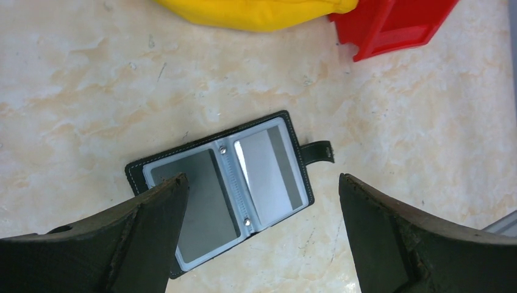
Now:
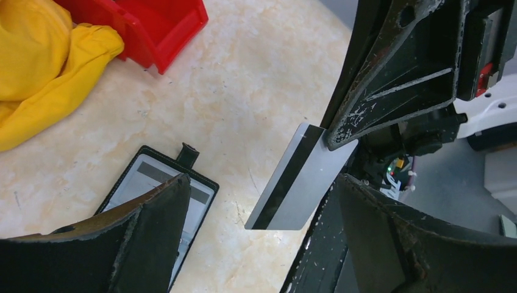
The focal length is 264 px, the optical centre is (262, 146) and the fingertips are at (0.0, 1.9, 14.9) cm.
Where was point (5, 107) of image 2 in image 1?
out of view
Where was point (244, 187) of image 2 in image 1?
[330, 220]
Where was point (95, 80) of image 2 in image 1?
[303, 20]
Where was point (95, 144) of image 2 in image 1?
[252, 75]
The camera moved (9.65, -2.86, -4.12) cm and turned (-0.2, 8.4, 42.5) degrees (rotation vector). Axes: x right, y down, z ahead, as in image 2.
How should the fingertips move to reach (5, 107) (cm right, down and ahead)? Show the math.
Match in image 1: out of view, so can't triangulate
Depth ~ 24.2 cm
Right of the camera ~ -23.9 cm
Down from the camera ~ -3.7 cm
From the fingertips = (right, down, depth) - fingertips = (-23.9, -3.7, 24.2) - (0.0, 1.9, 14.9) = (-23.9, -5.6, 9.3) cm
Between the fingers? no
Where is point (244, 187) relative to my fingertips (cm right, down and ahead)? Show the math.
Match in image 1: (330, 220)
Lens distortion: small
With the camera's turn undone = (330, 220) rotated by (0.2, -8.4, -42.5) degrees = (323, 167)
Parallax in x = 323 - 244 = 79 px
Pixels from centre = 323 - 262 = 61 px
Depth = (focal length * move right - pixels from centre * move ahead) / parallax = (264 * 9.65 - 61 * (-4.12)) / 79 = (2547.6 - (-251.32)) / 79 = 2798.92 / 79 = 35.4 cm
Right of the camera = (x - centre x) * depth / focal length = (244 - 262) * 35.4 / 264 = -2.4 cm
Down from the camera = (y - centre y) * depth / focal length = (187 - 146) * 35.4 / 264 = 5.5 cm
From the fingertips = (right, down, depth) - fingertips = (-2.4, 5.5, 35.4) - (0.0, 1.9, 14.9) = (-2.4, 3.6, 20.5) cm
Between the fingers? no
